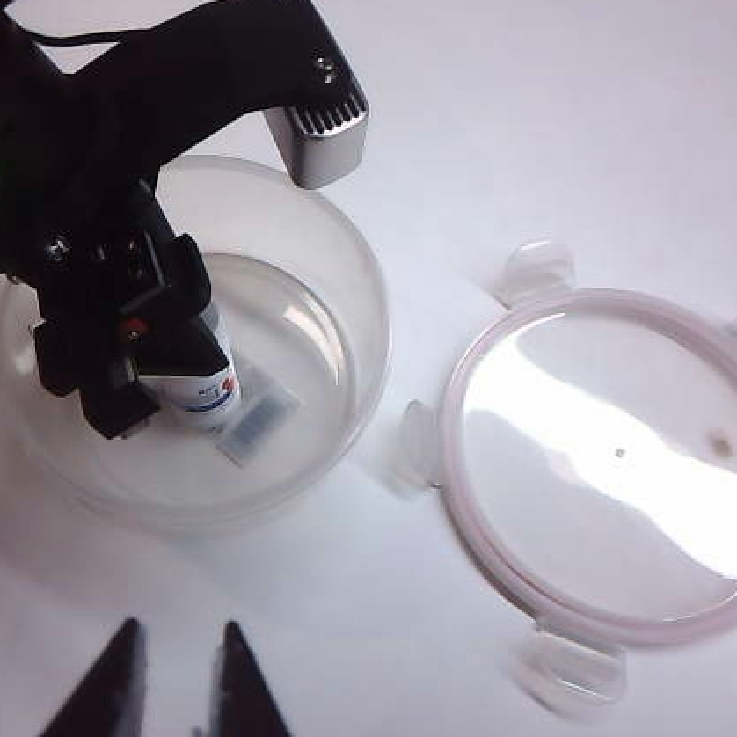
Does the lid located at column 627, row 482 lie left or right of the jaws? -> right
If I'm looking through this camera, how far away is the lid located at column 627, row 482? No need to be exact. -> about 35cm
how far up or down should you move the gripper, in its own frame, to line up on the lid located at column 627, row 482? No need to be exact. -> 16cm down
